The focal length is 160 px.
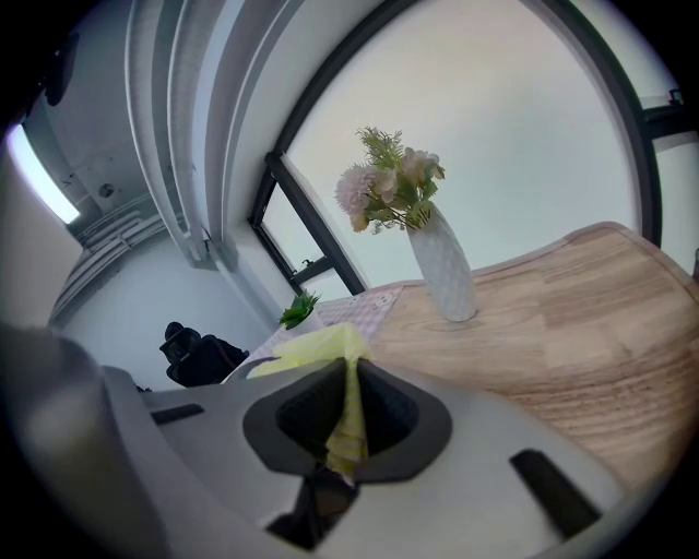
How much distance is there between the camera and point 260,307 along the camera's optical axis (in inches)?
84.96

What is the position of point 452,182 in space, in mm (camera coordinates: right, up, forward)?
(419, 400, 574)

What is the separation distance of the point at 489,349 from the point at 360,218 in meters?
0.276

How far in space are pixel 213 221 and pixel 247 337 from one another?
5.534 ft

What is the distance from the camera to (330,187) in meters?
0.948

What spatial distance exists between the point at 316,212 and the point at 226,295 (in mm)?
2045

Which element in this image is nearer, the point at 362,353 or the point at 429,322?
the point at 362,353

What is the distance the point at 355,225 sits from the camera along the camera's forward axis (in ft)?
0.910

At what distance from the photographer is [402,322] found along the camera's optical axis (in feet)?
1.153

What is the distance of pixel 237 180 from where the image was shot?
98.4 cm

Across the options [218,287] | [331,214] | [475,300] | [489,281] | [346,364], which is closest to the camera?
[346,364]

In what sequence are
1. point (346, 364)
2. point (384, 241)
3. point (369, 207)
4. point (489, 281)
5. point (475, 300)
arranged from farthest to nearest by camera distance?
point (384, 241)
point (489, 281)
point (475, 300)
point (369, 207)
point (346, 364)

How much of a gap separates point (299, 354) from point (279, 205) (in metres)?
1.508

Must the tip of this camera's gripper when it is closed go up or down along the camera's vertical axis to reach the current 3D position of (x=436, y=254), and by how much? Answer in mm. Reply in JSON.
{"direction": "up", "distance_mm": 85}

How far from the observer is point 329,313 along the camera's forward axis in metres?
0.666

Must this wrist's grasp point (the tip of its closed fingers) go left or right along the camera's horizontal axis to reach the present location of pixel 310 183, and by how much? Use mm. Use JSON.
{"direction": "left", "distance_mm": 280}

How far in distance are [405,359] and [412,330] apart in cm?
7.1

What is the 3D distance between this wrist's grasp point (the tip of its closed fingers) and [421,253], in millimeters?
188

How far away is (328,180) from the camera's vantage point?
0.929 metres

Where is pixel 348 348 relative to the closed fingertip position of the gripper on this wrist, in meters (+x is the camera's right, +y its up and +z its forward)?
(0.004, 0.002, 0.007)

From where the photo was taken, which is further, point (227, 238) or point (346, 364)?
point (227, 238)

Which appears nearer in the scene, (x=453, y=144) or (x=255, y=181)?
(x=453, y=144)

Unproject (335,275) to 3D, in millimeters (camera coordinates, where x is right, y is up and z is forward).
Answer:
(-142, 19, 1377)

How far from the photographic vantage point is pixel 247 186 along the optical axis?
1.125 meters

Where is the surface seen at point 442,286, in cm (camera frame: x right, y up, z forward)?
(13.7, -1.3, 23.2)

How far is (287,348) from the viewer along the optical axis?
124 millimetres

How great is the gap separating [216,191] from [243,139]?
30.96 inches
